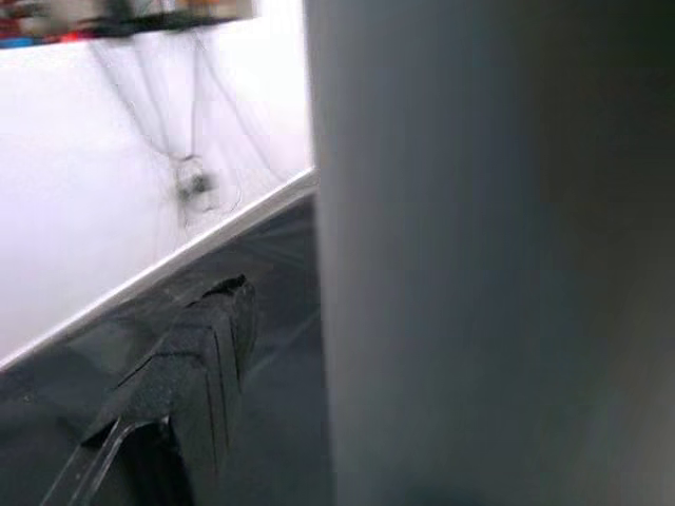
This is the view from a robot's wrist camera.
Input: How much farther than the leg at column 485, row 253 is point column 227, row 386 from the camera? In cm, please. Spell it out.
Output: Four centimetres.
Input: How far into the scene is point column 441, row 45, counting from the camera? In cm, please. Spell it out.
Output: Four centimetres.
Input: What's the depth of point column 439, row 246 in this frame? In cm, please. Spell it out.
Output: Four centimetres.
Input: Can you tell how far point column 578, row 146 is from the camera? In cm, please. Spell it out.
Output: Four centimetres.
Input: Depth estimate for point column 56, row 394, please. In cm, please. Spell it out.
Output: Thirty-one centimetres.
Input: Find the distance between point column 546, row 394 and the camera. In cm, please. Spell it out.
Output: Five centimetres.
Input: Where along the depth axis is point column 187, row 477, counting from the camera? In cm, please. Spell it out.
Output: Six centimetres.
